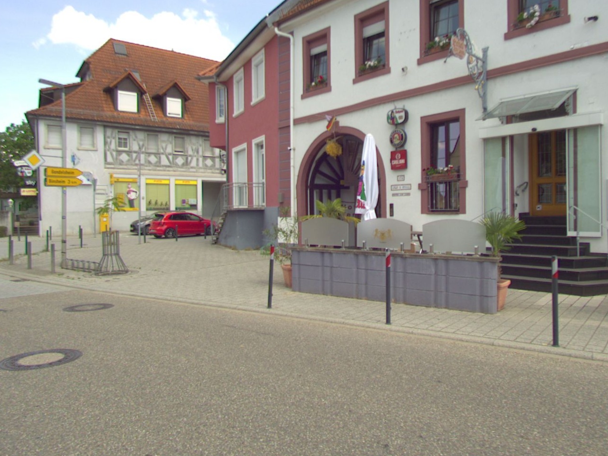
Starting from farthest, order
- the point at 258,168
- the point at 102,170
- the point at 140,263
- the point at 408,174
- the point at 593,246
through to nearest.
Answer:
the point at 102,170 > the point at 258,168 > the point at 140,263 > the point at 408,174 > the point at 593,246

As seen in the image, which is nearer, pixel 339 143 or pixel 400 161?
pixel 400 161

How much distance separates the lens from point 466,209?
1125 centimetres

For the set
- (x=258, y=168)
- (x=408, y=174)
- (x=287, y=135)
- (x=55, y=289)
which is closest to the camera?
(x=55, y=289)

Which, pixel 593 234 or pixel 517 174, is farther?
pixel 517 174

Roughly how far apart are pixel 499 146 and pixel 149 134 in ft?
93.0

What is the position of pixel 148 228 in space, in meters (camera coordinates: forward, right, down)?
(25.06, -8.12, -0.02)

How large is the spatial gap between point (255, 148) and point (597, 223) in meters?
12.7

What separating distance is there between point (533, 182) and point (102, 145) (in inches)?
1124

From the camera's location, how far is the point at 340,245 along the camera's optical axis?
8.59 metres

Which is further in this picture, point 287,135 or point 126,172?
point 126,172

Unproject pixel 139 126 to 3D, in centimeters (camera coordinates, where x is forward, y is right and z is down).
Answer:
(3297, -1142, -683)

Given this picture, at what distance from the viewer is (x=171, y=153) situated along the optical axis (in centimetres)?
3481

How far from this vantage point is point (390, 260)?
308 inches

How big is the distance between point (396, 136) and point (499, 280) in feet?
20.7

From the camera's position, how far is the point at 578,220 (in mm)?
9503

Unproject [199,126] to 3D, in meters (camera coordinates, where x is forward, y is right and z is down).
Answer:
(36.13, -7.98, -7.54)

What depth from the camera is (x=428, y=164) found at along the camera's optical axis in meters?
12.0

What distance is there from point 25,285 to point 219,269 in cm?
429

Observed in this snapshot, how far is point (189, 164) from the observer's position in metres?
35.7

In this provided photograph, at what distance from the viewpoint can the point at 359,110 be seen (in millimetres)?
13592

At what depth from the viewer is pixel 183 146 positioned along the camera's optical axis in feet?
116

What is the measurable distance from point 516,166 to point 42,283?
11.1 m
